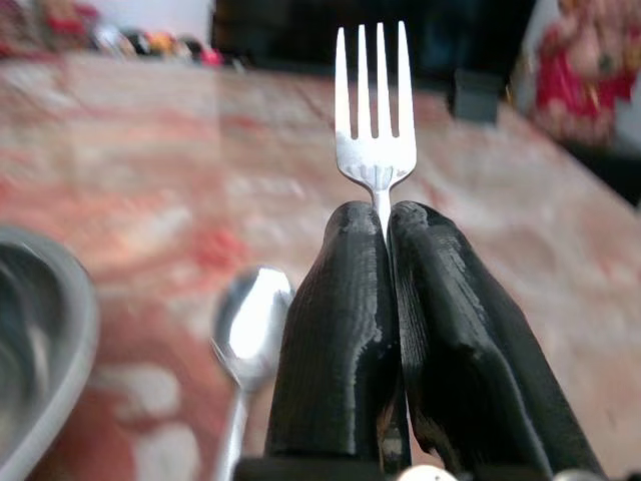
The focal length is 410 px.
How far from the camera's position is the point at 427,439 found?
6.2 cm

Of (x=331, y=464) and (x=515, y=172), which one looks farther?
(x=515, y=172)

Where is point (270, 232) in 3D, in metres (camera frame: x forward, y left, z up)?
(0.272, 0.032, 0.002)

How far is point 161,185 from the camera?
0.31 m

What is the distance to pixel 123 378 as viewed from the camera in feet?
0.53

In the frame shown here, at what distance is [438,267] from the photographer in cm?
6.6

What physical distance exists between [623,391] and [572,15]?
56.39 inches

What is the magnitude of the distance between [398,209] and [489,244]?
223 mm

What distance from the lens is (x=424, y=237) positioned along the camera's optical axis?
73mm

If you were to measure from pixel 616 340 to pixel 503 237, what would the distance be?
10.2 centimetres

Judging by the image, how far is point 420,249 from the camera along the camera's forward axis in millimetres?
71

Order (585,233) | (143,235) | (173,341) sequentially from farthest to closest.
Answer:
(585,233), (143,235), (173,341)

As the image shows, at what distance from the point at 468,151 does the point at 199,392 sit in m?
0.41

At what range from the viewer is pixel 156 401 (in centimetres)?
15.4

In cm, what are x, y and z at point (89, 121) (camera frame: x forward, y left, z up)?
(42.4, 24.2, 12.0)

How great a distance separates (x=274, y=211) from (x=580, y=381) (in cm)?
20.8

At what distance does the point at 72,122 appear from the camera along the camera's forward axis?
1.366 ft

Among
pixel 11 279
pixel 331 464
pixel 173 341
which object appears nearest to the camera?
pixel 331 464

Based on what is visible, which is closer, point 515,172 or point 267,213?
point 267,213

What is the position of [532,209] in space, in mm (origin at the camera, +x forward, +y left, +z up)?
(347, -185, 22)

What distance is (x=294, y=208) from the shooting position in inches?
11.98

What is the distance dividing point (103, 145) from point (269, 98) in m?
0.28

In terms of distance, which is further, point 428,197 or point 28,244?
point 428,197
